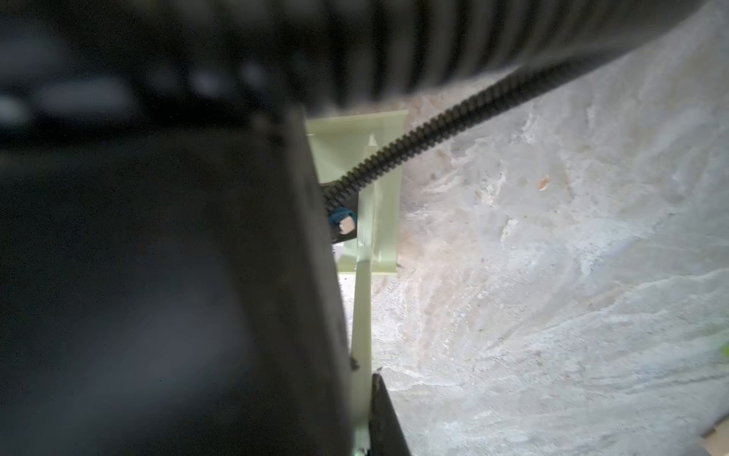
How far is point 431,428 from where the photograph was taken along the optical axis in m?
0.323

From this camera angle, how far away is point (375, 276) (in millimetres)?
257

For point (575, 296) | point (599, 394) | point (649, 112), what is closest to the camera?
point (649, 112)

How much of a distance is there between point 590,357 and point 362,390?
303mm

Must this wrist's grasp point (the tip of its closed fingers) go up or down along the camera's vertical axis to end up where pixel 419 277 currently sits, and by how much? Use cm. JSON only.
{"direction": "up", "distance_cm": 2.2}

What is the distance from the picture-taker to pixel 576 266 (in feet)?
0.749

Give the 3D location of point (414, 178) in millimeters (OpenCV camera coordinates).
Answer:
(54, -55, 220)

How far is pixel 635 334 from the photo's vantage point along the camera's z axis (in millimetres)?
244

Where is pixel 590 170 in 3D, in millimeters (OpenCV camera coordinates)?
(187, -56, 200)

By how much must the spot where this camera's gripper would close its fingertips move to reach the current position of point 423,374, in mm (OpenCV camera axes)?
(84, 87, 200)

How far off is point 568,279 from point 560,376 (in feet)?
0.360

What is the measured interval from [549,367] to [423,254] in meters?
0.181

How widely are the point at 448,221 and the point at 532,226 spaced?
0.070m

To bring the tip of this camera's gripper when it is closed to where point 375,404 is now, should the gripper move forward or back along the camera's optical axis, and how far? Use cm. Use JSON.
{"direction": "back", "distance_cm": 1.7}

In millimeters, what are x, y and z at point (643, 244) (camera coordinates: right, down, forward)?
(245, -2, 215)

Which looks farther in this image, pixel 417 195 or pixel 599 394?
pixel 599 394

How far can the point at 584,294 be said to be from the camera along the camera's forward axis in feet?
0.775

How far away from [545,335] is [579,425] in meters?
0.129

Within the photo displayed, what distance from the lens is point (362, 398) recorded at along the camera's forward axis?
7.9 cm

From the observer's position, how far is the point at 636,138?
18.9 centimetres

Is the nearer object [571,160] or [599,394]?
[571,160]

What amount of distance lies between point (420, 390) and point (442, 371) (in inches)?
1.48

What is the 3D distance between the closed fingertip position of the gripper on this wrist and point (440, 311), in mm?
192

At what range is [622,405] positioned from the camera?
0.899 feet

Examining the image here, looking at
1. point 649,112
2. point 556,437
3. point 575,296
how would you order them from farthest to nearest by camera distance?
point 556,437 → point 575,296 → point 649,112

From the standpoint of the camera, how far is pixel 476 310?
257 millimetres
